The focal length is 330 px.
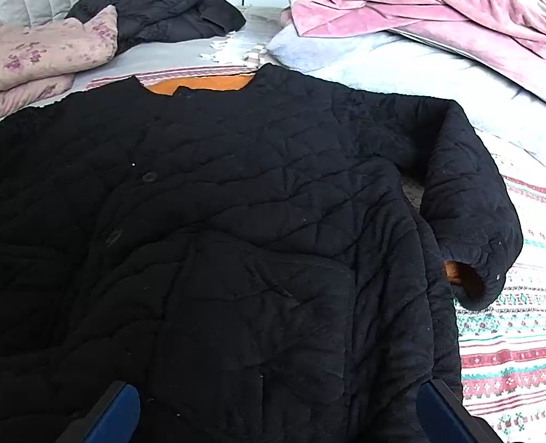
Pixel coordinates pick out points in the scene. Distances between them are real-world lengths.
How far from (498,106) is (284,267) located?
44.0 centimetres

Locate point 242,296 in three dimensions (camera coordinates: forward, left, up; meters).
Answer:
(0.252, 0.023, -0.058)

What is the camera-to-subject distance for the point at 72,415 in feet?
0.535

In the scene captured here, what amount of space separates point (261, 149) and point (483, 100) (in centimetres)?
36.3

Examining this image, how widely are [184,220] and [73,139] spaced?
0.231m

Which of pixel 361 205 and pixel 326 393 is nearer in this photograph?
pixel 326 393

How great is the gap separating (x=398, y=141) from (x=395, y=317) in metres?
0.285

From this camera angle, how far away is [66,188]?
317mm

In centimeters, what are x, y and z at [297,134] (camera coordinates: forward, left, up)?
(43.5, -3.2, 11.8)

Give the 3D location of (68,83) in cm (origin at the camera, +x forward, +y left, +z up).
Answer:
(54.4, 41.2, 30.3)

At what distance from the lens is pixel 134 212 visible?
30.2 cm

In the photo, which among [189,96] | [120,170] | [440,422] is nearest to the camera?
[440,422]

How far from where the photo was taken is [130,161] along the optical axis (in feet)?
1.172

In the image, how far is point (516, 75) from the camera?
0.363 metres

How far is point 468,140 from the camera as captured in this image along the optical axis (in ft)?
1.248

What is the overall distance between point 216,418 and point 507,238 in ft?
1.157

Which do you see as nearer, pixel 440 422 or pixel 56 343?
pixel 440 422

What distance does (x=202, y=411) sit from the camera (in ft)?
0.584

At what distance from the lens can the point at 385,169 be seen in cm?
40.3

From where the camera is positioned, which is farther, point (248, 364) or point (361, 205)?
point (361, 205)

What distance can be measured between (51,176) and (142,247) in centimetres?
17.6

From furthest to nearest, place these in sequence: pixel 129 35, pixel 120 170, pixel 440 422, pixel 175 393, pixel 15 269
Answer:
pixel 129 35 > pixel 120 170 > pixel 15 269 > pixel 175 393 > pixel 440 422

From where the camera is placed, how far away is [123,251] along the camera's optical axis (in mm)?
273
